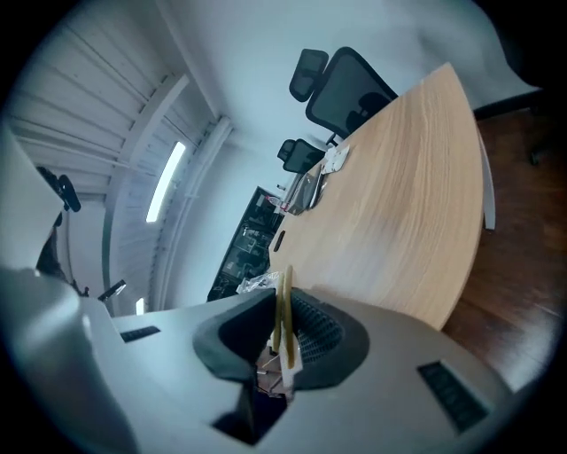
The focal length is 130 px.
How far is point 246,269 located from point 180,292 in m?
2.178

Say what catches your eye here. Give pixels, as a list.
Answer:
- office chair (349, 89)

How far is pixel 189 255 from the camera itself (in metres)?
3.015

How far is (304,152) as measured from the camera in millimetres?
1735

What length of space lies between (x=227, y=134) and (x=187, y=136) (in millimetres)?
818

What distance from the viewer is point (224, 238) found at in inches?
121.70

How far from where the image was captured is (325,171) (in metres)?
0.590

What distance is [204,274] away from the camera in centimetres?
313.4

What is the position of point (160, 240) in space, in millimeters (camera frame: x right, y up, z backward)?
(-3058, -381, -2681)

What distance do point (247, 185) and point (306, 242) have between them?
2835 millimetres

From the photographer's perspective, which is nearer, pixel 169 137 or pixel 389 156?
pixel 389 156

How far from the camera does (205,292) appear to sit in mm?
3198

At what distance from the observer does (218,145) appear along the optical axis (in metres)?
2.352

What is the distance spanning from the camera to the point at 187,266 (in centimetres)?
304.3

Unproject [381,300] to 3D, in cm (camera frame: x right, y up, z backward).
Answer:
(13.3, -10.1, -14.3)

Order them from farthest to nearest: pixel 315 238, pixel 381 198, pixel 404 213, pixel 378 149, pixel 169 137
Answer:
pixel 169 137 → pixel 315 238 → pixel 378 149 → pixel 381 198 → pixel 404 213

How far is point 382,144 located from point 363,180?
116 mm

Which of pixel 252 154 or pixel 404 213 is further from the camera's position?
pixel 252 154
